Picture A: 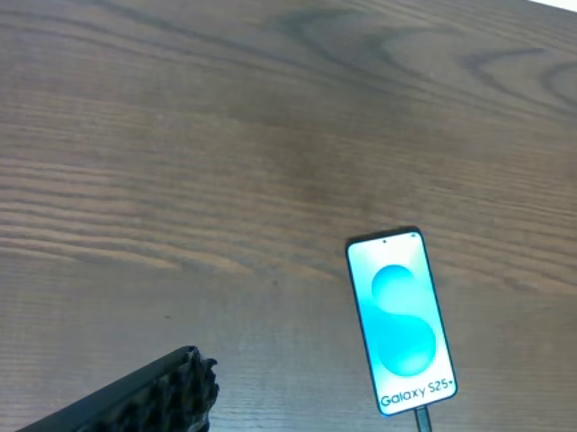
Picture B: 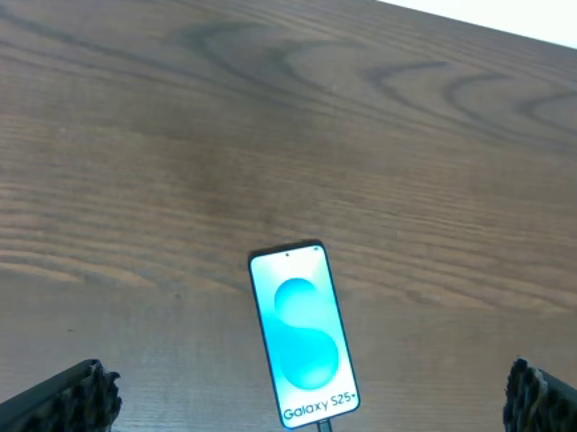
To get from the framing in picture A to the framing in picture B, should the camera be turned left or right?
Right
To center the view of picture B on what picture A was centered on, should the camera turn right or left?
Left
